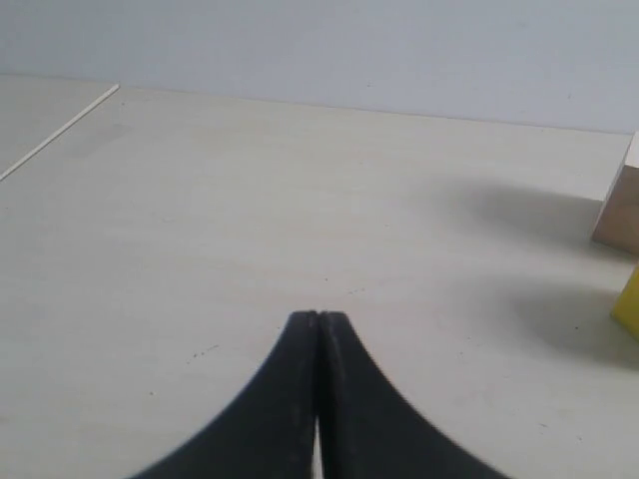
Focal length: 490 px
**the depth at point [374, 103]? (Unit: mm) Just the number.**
660

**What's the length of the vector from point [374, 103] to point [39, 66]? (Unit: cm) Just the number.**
47.4

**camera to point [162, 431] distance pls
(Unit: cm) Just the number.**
28.5

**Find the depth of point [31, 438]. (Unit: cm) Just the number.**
27.9

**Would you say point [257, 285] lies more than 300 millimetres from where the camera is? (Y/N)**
Y

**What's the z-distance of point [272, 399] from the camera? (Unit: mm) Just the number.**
78

